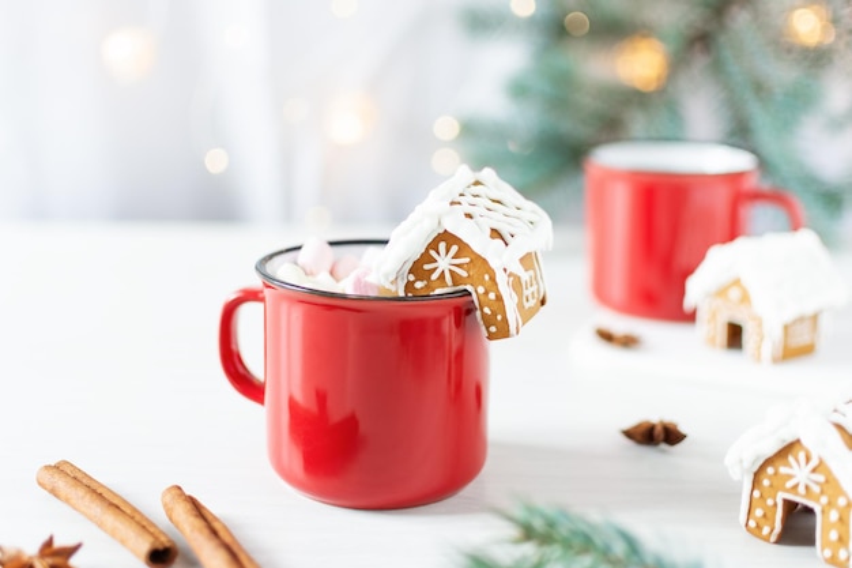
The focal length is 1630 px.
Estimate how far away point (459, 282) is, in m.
0.59
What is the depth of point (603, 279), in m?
0.88
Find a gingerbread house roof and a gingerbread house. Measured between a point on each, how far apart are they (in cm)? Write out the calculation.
Gingerbread house roof: pixel (470, 224), depth ≈ 59.0 cm
Gingerbread house: pixel (472, 249), depth ≈ 58.9 cm
Difference in the image plane ≈ 0.9 cm
Depth difference = 59.0 − 58.9 = 0.1 cm
Total distance = √(difference in the image plane² + depth difference²) = √(0.9² + 0.1²) = 0.9 cm
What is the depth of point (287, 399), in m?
0.61
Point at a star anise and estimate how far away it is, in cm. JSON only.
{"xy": [655, 433], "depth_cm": 67.1}
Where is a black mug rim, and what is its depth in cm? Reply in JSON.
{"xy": [342, 296], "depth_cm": 58.4}
